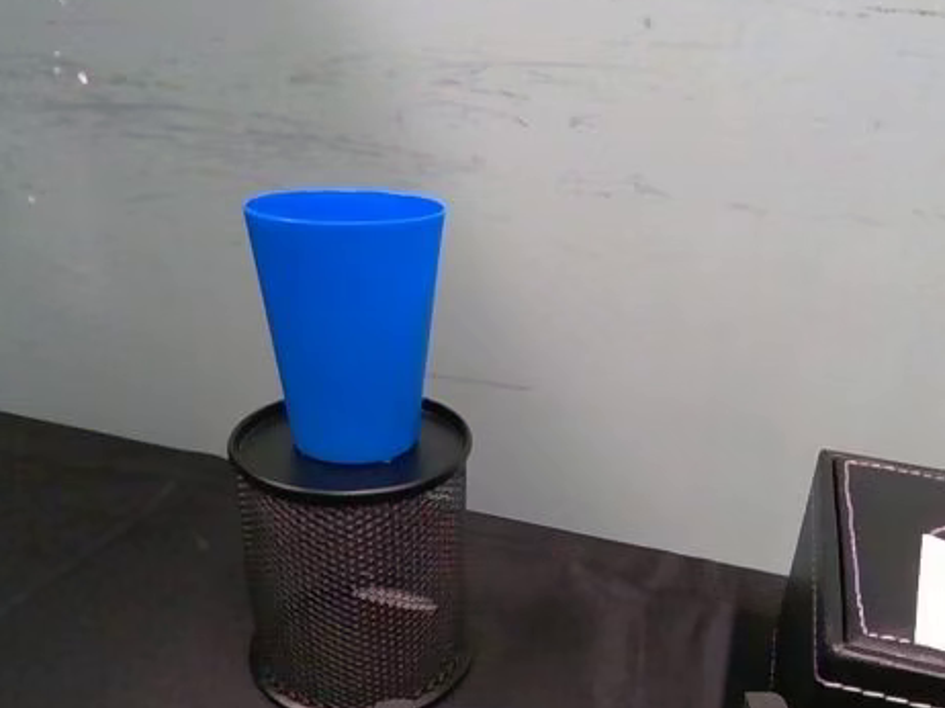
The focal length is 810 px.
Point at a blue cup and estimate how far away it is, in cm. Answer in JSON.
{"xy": [344, 256], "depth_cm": 23.0}
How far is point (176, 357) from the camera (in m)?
0.829
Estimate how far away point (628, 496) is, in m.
0.756
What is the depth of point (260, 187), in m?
0.720
